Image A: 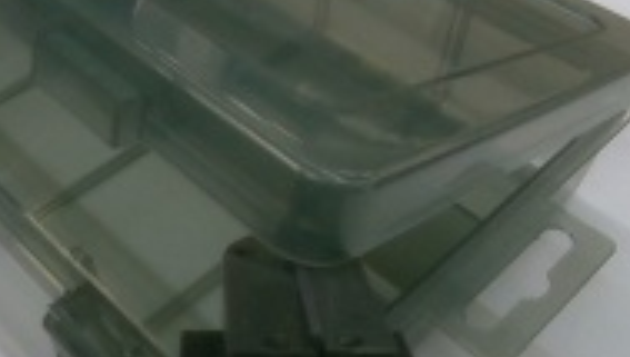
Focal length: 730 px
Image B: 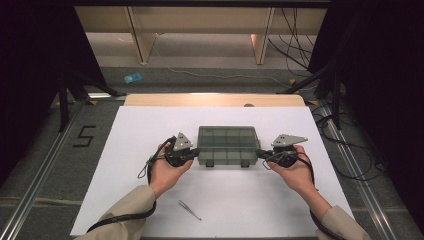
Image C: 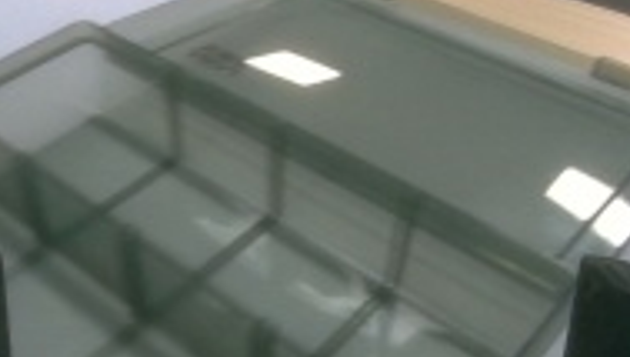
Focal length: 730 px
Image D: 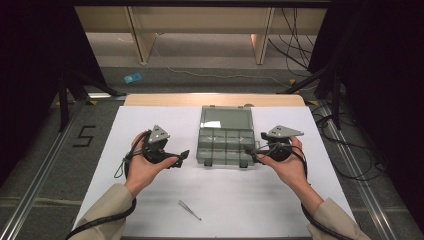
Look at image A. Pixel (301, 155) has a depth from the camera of 9 cm.
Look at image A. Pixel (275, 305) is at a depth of 8 cm.
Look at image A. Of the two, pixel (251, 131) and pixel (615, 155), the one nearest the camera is pixel (251, 131).
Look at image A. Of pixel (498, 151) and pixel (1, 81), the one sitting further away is pixel (1, 81).
